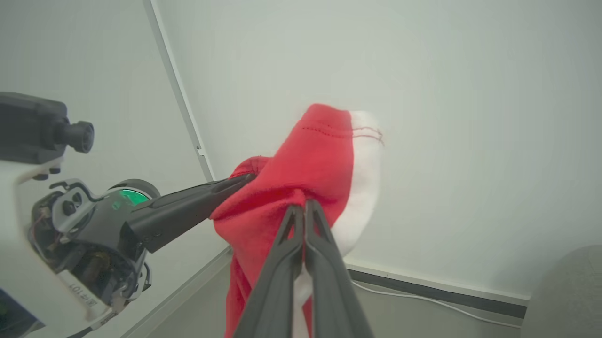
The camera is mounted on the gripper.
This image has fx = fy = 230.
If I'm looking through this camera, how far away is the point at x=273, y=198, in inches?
4.9 inches.
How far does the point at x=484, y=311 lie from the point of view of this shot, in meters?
0.596 meters.
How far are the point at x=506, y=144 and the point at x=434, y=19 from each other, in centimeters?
27.4 centimeters.
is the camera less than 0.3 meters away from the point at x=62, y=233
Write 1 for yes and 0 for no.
1
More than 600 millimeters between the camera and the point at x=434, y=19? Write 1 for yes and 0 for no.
0
